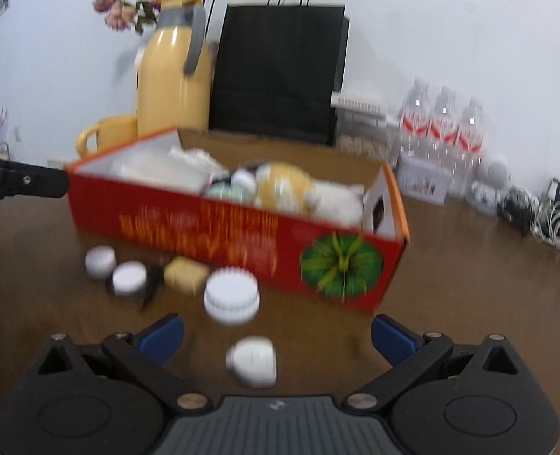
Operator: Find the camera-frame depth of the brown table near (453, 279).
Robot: 0.272 meters
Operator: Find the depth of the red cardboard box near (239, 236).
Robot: 0.210 meters
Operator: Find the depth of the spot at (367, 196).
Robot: 0.397 meters
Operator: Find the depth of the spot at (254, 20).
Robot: 0.473 meters
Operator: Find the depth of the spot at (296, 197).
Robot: 0.236 meters
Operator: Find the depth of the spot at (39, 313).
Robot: 0.160 meters
